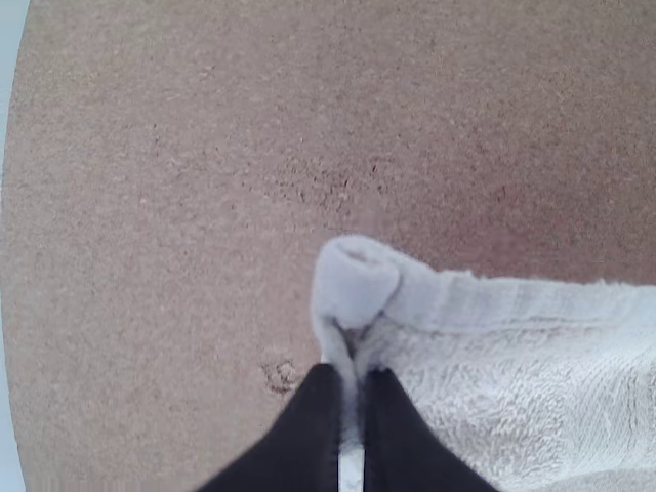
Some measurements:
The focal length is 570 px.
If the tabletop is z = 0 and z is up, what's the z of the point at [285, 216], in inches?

0.0 in

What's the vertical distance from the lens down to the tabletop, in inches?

7.5 in

